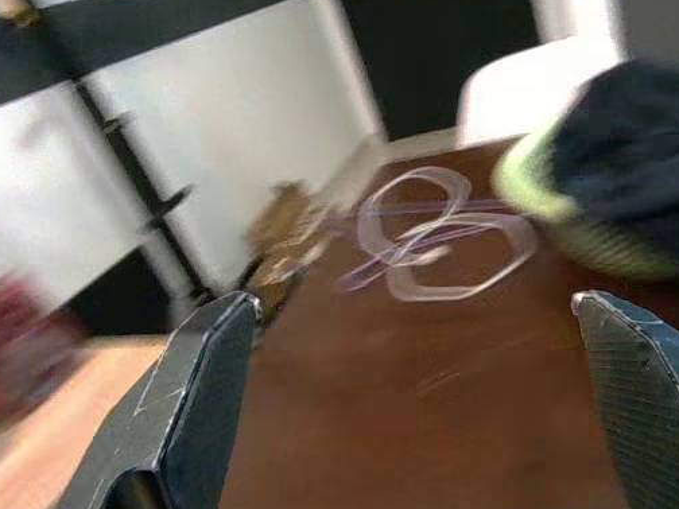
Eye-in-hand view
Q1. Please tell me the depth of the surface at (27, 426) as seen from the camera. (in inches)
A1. 26.2 inches

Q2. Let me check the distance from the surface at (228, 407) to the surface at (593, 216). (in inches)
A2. 13.7 inches

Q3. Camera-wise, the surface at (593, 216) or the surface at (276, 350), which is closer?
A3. the surface at (593, 216)

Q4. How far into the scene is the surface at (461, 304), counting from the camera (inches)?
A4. 18.0 inches

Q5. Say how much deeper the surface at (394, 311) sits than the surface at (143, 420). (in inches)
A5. 16.3 inches

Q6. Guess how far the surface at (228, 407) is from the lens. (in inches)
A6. 3.6 inches

